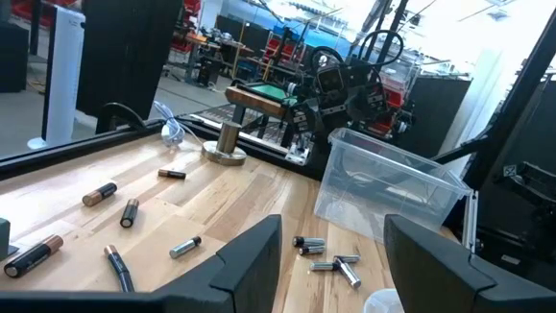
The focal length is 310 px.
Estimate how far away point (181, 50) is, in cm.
485.9
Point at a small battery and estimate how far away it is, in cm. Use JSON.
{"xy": [163, 173], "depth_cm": 52.2}
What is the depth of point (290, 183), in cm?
68.8
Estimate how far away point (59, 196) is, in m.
0.38
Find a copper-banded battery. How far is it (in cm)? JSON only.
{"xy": [92, 198], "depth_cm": 38.3}
